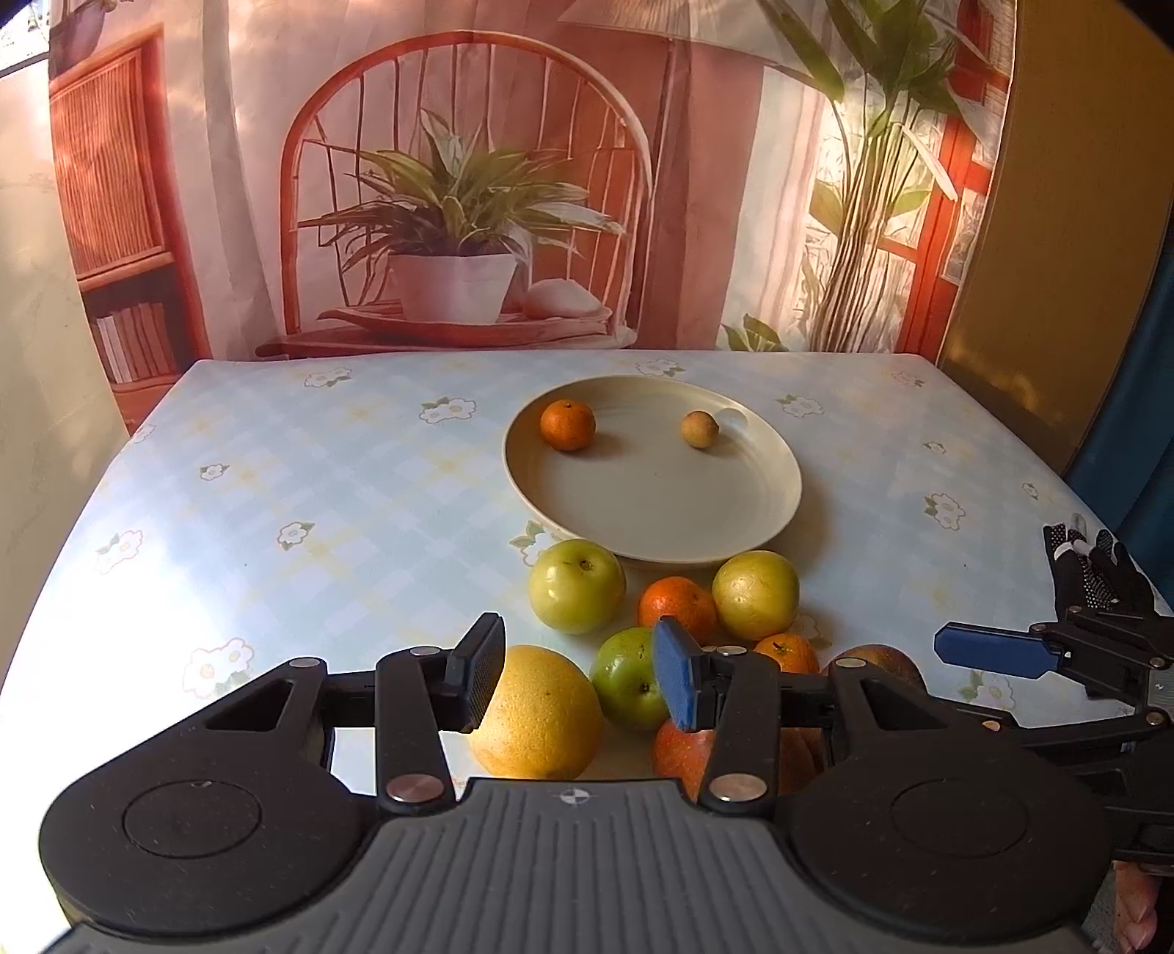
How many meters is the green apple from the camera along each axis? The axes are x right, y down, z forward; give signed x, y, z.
(0.021, 0.078, 0.212)
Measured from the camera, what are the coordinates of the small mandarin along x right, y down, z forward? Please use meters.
(-0.006, -0.046, 0.363)
